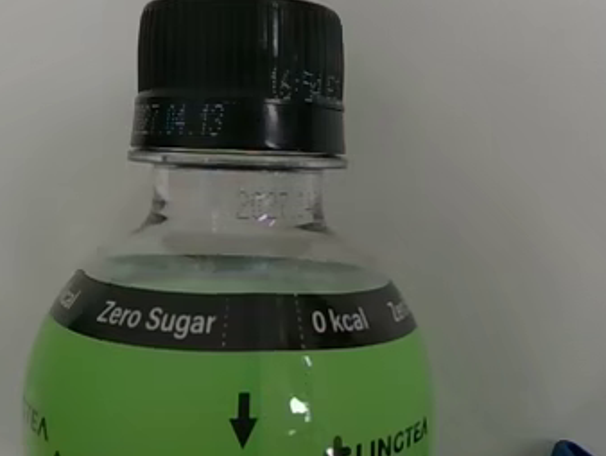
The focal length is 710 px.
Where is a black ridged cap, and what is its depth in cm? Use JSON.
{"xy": [196, 70], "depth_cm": 9.2}
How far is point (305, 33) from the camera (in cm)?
9.4
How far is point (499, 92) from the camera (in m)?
0.129
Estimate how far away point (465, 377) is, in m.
0.139
